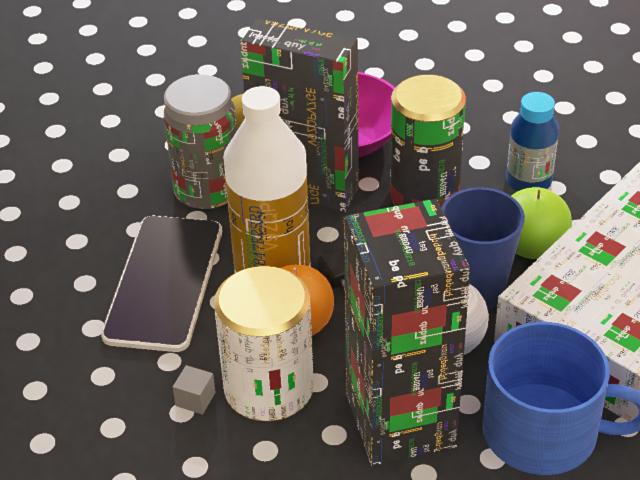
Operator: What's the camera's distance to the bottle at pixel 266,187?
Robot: 1.060 m
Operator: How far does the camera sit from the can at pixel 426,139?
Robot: 1.154 m
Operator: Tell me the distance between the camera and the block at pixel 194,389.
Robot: 1.047 m
